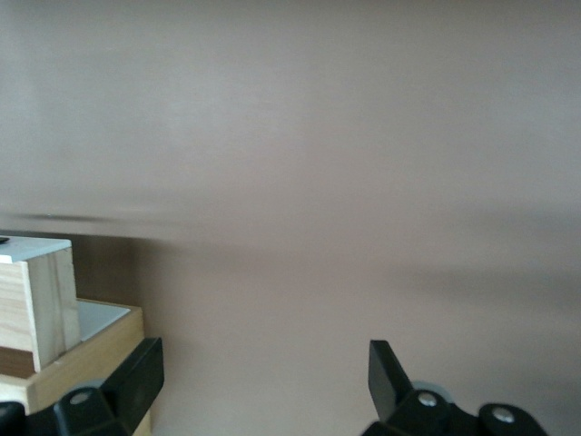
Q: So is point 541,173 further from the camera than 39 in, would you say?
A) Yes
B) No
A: B)
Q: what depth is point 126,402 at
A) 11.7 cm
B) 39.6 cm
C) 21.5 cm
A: A)
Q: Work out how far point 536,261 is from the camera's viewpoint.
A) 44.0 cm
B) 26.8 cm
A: A)
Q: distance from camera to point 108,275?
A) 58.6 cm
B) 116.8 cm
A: A)
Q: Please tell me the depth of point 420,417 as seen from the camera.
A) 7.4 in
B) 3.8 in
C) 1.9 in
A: B)
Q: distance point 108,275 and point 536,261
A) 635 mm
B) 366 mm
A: A)
